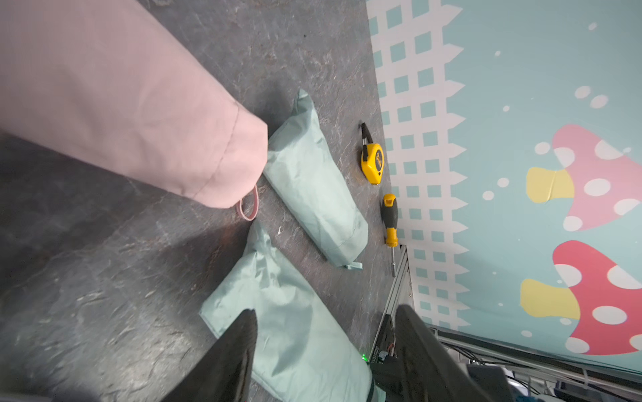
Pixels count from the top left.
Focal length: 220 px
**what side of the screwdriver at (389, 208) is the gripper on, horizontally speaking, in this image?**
left

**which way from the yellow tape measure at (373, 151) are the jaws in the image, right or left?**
left

